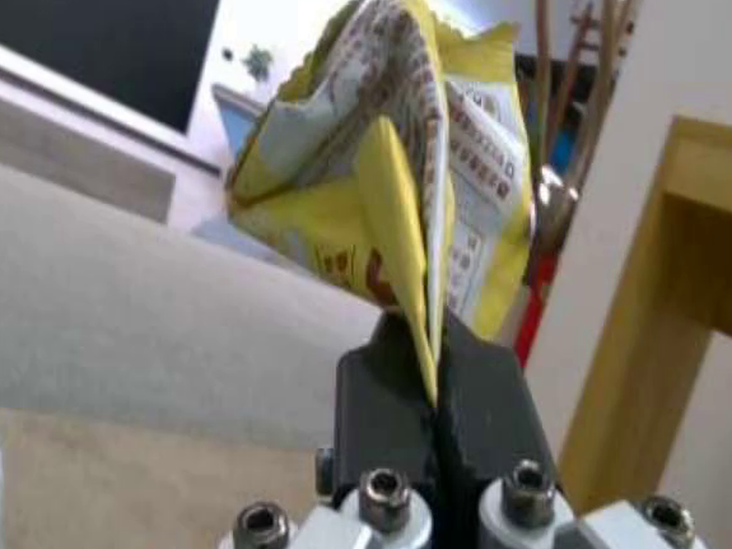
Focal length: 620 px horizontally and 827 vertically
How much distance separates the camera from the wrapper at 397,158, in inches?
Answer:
Approximately 4.8 in.
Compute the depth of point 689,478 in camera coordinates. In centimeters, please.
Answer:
Approximately 159.4 cm.
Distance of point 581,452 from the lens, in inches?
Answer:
Approximately 44.3 in.
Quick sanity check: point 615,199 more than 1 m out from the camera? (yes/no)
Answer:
Yes.
